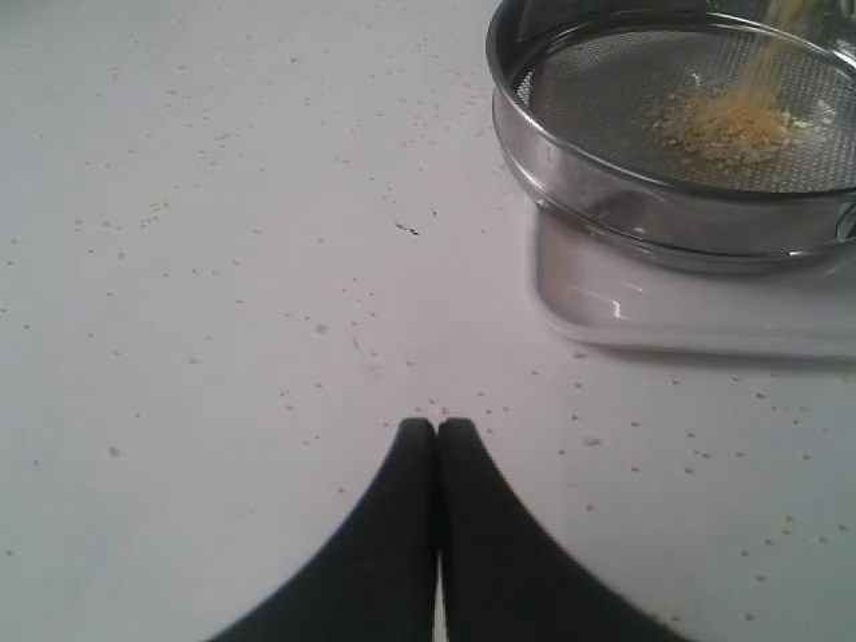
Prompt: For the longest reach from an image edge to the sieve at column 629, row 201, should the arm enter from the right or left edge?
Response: Left

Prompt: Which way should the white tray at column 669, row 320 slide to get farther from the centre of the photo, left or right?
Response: Right

